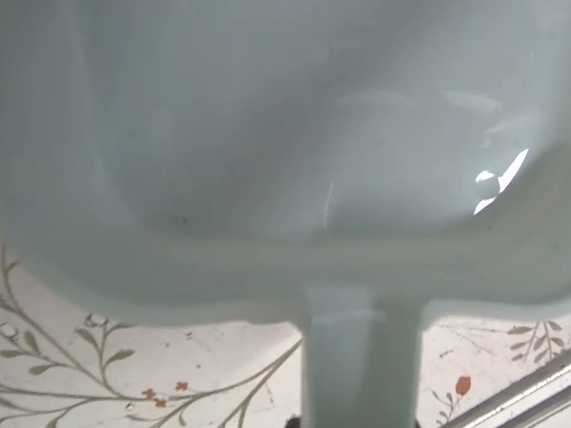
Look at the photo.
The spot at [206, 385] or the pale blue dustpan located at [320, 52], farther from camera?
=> The spot at [206, 385], by depth.
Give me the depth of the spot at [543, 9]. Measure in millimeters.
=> Close to 90 millimeters.
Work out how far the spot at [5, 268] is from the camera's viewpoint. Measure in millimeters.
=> Its depth is about 130 millimeters.
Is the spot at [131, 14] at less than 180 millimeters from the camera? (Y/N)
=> Y
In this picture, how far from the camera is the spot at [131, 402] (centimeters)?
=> Looks like 15.0 centimeters.
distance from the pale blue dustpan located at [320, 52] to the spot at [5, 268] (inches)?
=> Roughly 4.1 inches in a straight line.
